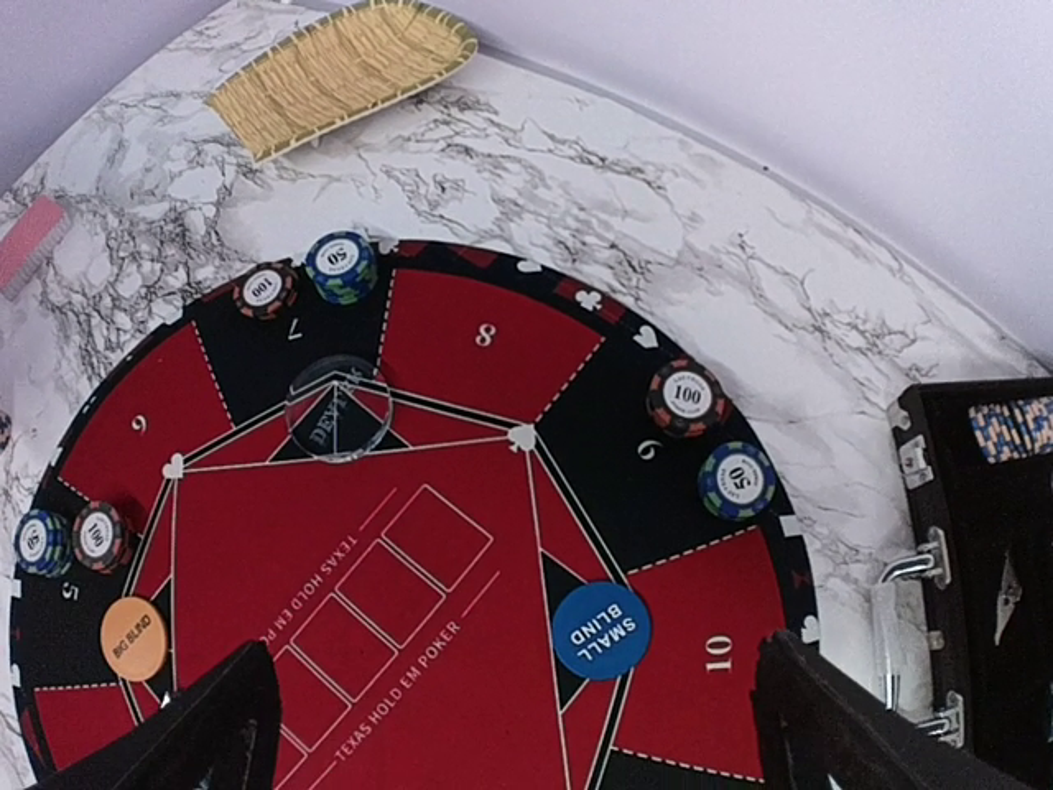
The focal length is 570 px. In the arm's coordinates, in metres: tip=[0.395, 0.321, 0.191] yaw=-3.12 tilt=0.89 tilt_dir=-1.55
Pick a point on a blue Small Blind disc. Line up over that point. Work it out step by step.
Blue Small Blind disc: at (601, 631)
Going straight down, the gripper lands at: (518, 654)
Error right in the image ~ 0.040 m
Error up in the image ~ 0.009 m
Image right, in the arm's axes = (cos(yaw), sin(yaw)) = (cos(-3.12), sin(-3.12)) = (-1.000, -0.022)
Image up, in the arm's axes = (-sin(yaw), cos(yaw)) = (0.022, -1.000)
Move = error right * image right + error up * image up = 0.040 * (-1.000, -0.022) + 0.009 * (0.022, -1.000) = (-0.040, -0.010) m
Goal = tip + move = (0.395, 0.321) + (-0.040, -0.010) = (0.355, 0.311) m
Distance to move = sqrt((-0.040)**2 + (-0.010)**2) = 0.041 m
Already lined up (within 0.02 m)? 0.041 >= 0.02, so no
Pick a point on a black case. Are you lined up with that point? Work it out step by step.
Black case: at (988, 560)
Going straight down, the gripper lands at: (518, 654)
Error right in the image ~ 0.287 m
Error up in the image ~ 0.016 m
Image right, in the arm's axes = (cos(yaw), sin(yaw)) = (cos(-3.12), sin(-3.12)) = (-1.000, -0.022)
Image up, in the arm's axes = (-sin(yaw), cos(yaw)) = (0.022, -1.000)
Move = error right * image right + error up * image up = 0.287 * (-1.000, -0.022) + 0.016 * (0.022, -1.000) = (-0.287, -0.022) m
Goal = tip + move = (0.395, 0.321) + (-0.287, -0.022) = (0.108, 0.299) m
Distance to move = sqrt((-0.287)**2 + (-0.022)**2) = 0.288 m
Lined up (within 0.02 m)? 0.288 >= 0.02, so no
